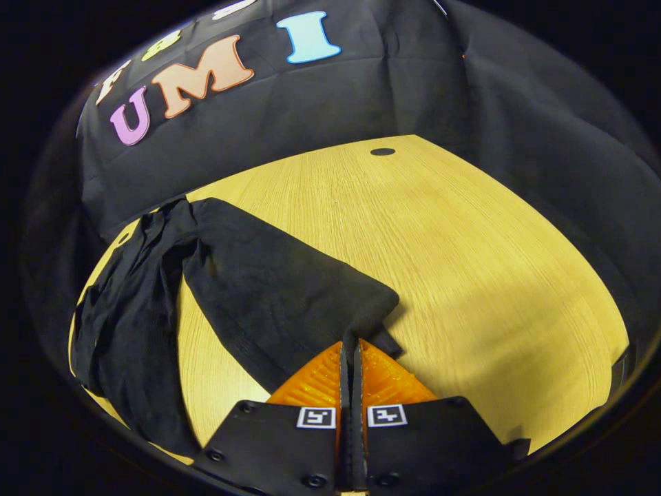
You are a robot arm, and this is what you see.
<question>Say whether the yellow wooden table @ (x=459, y=262) sits closer to the lens than the surface at (x=286, y=243) does. Reply YES or NO.</question>
<answer>YES.</answer>
<question>what is distance of the surface at (x=300, y=191) to the camera
(Unit: centimetres)</question>
<answer>35.8</answer>
<question>Of the two, the surface at (x=202, y=133) and the surface at (x=392, y=269), which one is farther back?</question>
<answer>surface at (x=202, y=133)</answer>
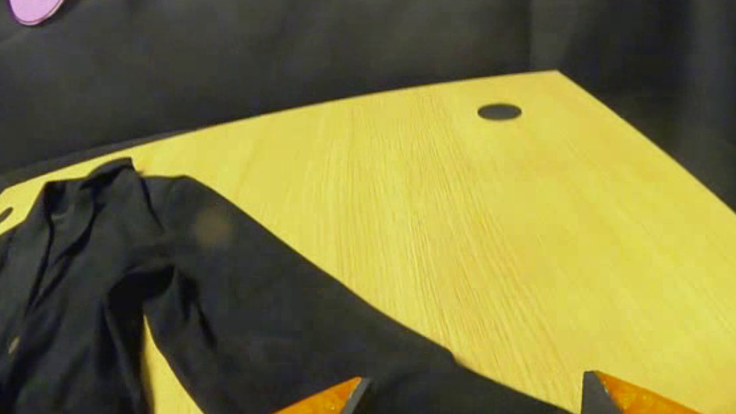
<question>Say whether the wooden table @ (x=525, y=246) sits closer to the lens than the surface at (x=458, y=51) does. Reply YES or NO.</question>
<answer>YES.</answer>
<question>what is distance of the surface at (x=507, y=208) to the camera
(Unit: centimetres)</question>
<answer>32.5</answer>
<question>Of the two, the surface at (x=118, y=343) and the surface at (x=242, y=23), which one is farther back?</question>
<answer>surface at (x=242, y=23)</answer>
